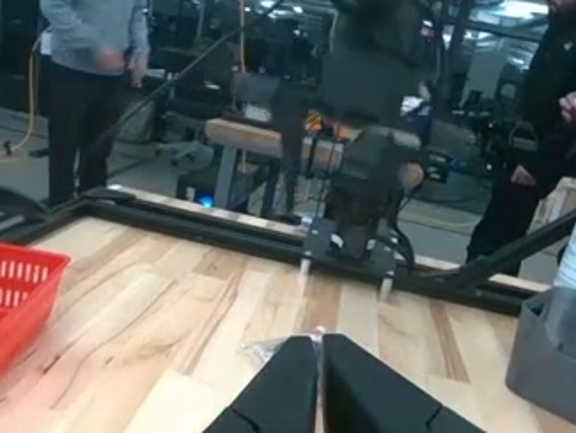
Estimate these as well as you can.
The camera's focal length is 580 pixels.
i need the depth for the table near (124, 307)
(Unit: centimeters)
54.5 centimeters.
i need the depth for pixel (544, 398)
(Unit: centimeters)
51.9 centimeters.
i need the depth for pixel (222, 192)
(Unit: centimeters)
236.9 centimeters.
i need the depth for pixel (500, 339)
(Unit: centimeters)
66.2 centimeters.
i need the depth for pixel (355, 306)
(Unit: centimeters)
67.4 centimeters.
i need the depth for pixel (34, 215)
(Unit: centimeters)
68.5 centimeters.
